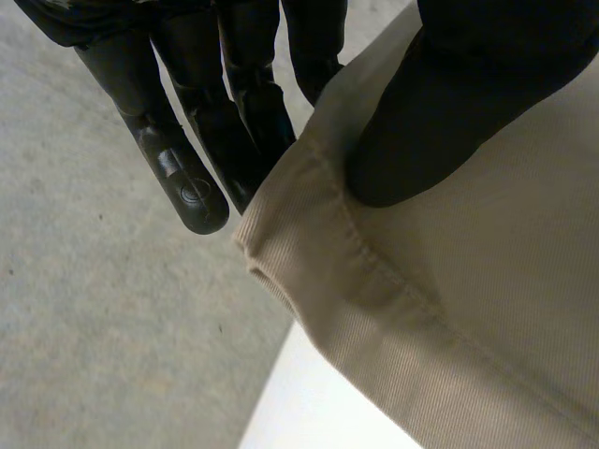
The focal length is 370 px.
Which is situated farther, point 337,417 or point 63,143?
point 63,143

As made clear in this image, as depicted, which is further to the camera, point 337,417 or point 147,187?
point 147,187

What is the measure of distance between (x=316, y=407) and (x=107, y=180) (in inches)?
15.60

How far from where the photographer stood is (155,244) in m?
0.513

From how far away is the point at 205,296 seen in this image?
0.530 metres

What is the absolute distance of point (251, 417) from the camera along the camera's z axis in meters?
0.536

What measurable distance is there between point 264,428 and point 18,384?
31.1cm

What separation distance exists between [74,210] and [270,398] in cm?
36.7

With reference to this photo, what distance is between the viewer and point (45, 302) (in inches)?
18.30

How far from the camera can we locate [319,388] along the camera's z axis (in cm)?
40.7

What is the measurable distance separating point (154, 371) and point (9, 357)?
0.171 meters

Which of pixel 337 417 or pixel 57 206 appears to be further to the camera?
pixel 57 206

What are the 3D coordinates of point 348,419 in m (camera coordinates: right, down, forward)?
(0.044, 0.177, 0.337)

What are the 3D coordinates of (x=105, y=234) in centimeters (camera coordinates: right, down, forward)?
(-26.3, 0.9, 49.3)

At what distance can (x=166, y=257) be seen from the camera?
0.516 meters

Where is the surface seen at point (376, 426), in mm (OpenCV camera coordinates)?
(63, 164, 300)

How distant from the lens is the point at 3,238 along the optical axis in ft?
1.494

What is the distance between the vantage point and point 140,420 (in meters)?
0.491

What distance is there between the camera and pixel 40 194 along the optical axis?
1.547ft

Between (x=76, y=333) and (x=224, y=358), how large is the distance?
0.647 ft

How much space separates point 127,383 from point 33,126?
361mm
